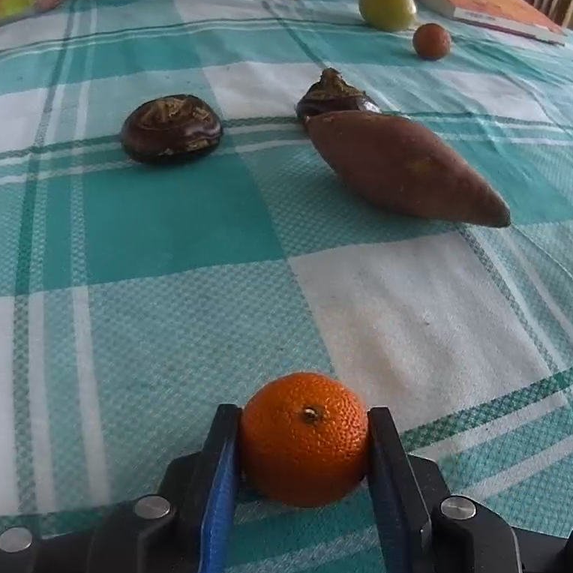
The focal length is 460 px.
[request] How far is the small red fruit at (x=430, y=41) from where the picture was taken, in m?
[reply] 0.321
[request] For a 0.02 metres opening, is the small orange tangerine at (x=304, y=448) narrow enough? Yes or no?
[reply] no
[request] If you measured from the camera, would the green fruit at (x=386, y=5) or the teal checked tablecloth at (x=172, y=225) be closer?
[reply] teal checked tablecloth
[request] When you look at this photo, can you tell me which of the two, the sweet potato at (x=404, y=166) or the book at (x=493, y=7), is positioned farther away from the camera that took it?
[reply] book
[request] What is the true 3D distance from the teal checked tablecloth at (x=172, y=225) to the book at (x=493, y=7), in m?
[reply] 0.535
